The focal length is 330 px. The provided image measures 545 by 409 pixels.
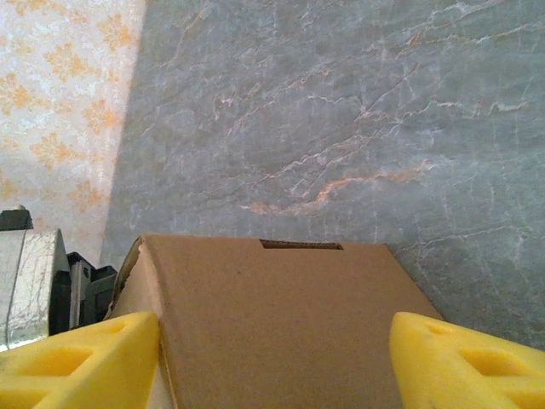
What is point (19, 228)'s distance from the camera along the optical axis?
116mm

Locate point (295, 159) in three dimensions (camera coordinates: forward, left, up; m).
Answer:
(0.280, -0.016, 0.035)

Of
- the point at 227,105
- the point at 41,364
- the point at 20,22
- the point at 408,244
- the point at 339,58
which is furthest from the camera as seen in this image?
the point at 20,22

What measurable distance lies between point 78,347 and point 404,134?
204 millimetres

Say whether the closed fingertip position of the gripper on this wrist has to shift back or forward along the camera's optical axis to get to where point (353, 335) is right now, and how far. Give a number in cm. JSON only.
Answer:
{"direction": "forward", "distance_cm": 3.3}

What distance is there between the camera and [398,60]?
0.726ft

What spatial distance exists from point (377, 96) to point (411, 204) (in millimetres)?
79

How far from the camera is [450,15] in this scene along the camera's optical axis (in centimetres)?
20.0

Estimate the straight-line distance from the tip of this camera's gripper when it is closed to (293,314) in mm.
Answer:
26

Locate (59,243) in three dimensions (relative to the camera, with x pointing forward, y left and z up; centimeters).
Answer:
(11.2, 7.4, -1.4)

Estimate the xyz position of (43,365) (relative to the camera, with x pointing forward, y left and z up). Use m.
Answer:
(0.069, 0.048, -0.034)

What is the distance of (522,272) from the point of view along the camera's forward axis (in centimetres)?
16.5

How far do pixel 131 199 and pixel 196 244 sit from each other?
17.48 inches

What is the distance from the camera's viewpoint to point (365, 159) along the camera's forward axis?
0.763 ft

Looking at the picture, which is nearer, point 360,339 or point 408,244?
point 360,339

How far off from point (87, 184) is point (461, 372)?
2.115 ft

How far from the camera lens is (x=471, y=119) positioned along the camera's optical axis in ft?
0.61

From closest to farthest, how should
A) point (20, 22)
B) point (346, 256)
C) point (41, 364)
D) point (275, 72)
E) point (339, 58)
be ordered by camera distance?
1. point (41, 364)
2. point (346, 256)
3. point (339, 58)
4. point (275, 72)
5. point (20, 22)

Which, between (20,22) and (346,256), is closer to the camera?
(346,256)

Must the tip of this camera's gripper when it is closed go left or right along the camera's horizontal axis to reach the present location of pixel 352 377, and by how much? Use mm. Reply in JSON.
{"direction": "right", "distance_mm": 25}

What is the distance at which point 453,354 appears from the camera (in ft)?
0.22

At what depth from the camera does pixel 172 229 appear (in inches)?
16.54

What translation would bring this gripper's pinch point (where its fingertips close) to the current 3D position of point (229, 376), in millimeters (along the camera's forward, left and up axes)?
(-5, 13, -12)

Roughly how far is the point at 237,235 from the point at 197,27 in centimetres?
27.5

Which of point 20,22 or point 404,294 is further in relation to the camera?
point 20,22

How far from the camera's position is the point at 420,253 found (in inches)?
7.92

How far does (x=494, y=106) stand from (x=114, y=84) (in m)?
0.58
